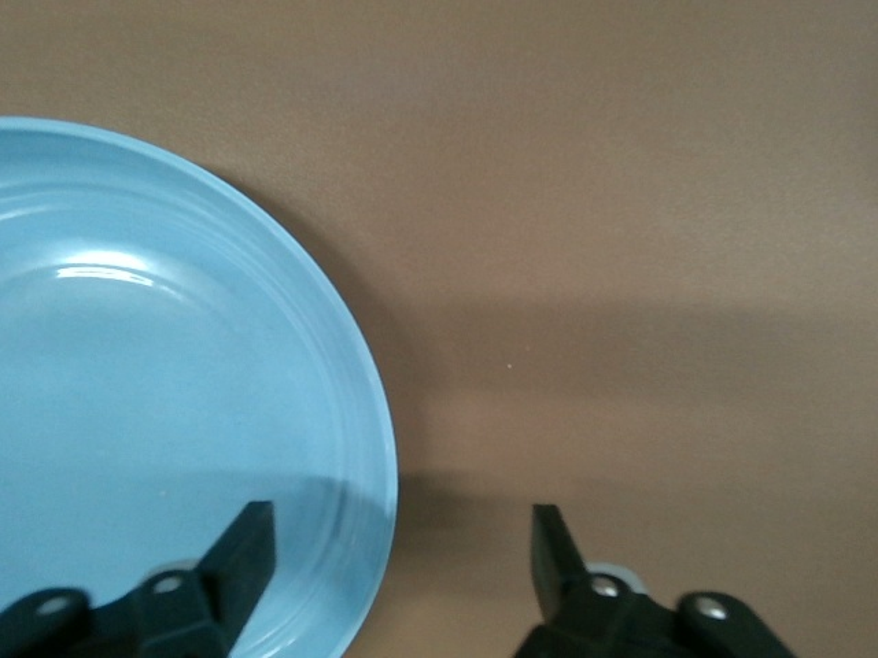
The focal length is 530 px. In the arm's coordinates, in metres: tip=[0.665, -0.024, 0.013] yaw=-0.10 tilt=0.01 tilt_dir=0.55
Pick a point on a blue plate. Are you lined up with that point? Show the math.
Blue plate: pixel (151, 398)
Spot straight below the gripper: (410, 499)
Gap right in the image: about -0.083 m
Gap up in the image: about 0.037 m
Image right, in the arm's axes = (cos(yaw), sin(yaw)) = (cos(-0.10), sin(-0.10)) = (0.995, -0.100)
Image up, in the arm's axes = (-sin(yaw), cos(yaw)) = (0.100, 0.995)
Move = gap right * image right + gap up * image up = -0.083 * (0.995, -0.100) + 0.037 * (0.100, 0.995) = (-0.079, 0.045) m
New position = tip + move = (0.665, -0.024) + (-0.079, 0.045) = (0.586, 0.021) m
Length of the move = sqrt((-0.079)^2 + 0.045^2) = 0.091 m
Lined up (within 0.02 m)? 0.091 >= 0.02, so no
